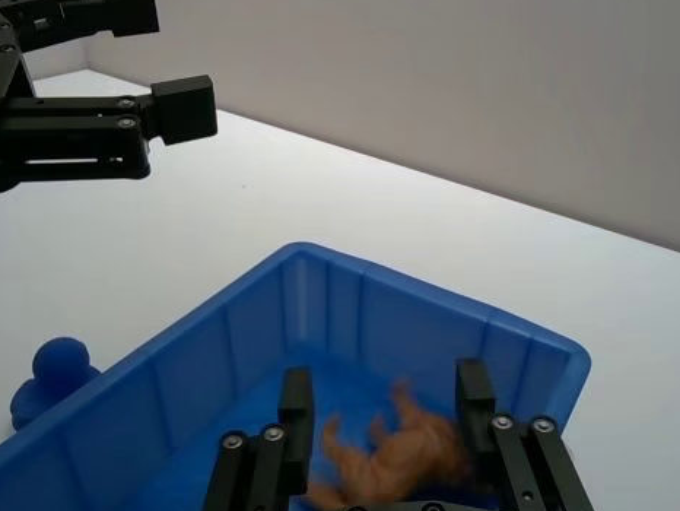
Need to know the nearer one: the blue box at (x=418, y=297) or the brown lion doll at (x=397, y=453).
brown lion doll
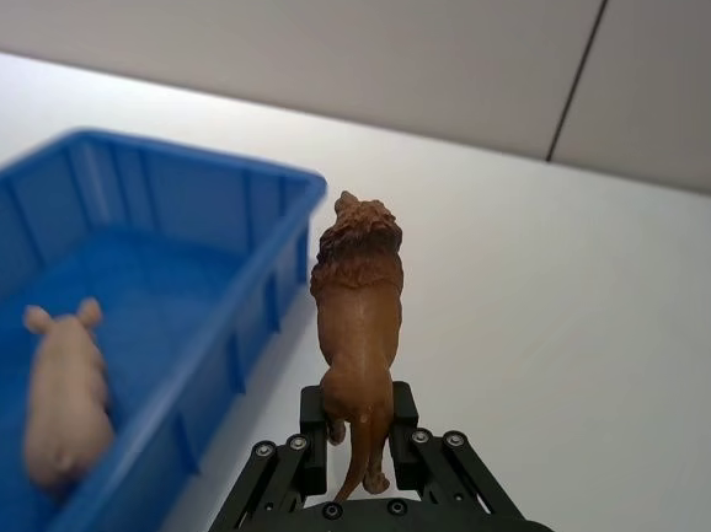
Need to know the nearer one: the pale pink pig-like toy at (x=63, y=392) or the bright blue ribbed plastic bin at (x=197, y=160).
pale pink pig-like toy
